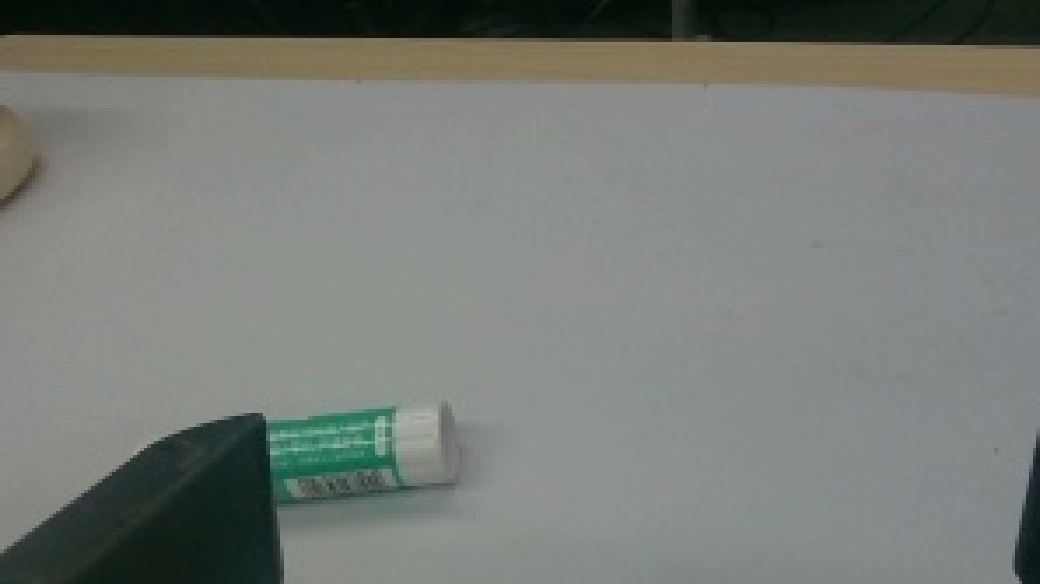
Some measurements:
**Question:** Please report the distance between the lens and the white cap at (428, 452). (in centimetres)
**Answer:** Roughly 22.3 cm from the viewpoint.

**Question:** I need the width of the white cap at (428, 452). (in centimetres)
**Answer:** Somewhere near 1.8 cm.

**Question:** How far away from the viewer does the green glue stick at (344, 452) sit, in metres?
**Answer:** It's 0.223 m away.

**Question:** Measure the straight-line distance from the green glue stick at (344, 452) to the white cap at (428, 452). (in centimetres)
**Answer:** My estimate is 2.5 cm.

